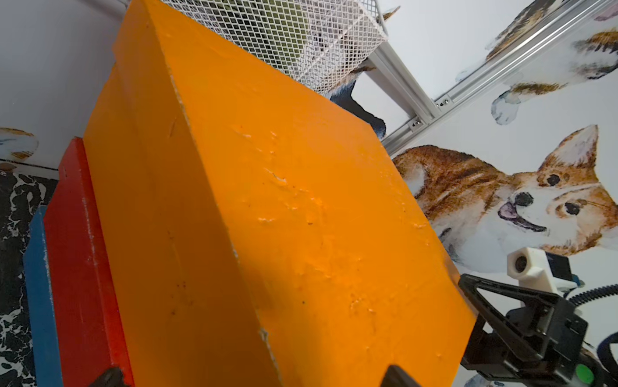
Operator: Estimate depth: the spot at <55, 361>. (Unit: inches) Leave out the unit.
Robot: 8.5
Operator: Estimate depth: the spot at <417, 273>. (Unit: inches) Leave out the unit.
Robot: 10.1
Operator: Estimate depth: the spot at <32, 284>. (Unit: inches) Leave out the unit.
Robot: 10.7
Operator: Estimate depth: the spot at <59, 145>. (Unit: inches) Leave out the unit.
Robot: 15.5
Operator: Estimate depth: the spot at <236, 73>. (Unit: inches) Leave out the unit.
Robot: 7.3
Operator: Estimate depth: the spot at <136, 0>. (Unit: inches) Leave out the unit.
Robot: 5.9
